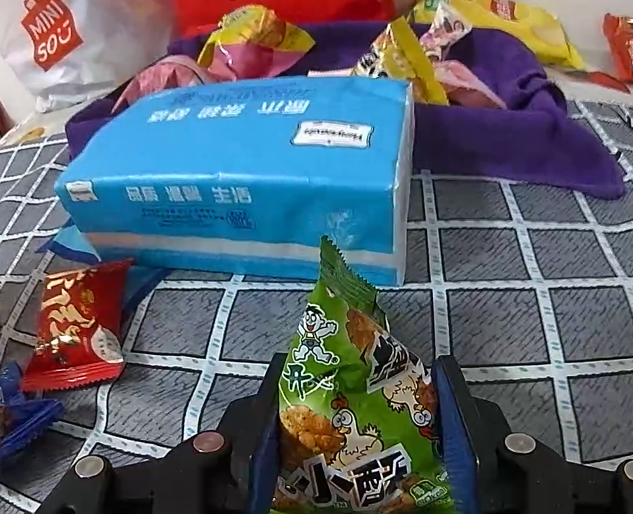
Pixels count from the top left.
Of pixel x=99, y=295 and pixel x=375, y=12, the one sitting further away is pixel x=375, y=12.
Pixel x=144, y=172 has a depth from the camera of 14 cm.
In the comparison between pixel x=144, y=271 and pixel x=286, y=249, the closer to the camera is pixel x=286, y=249.
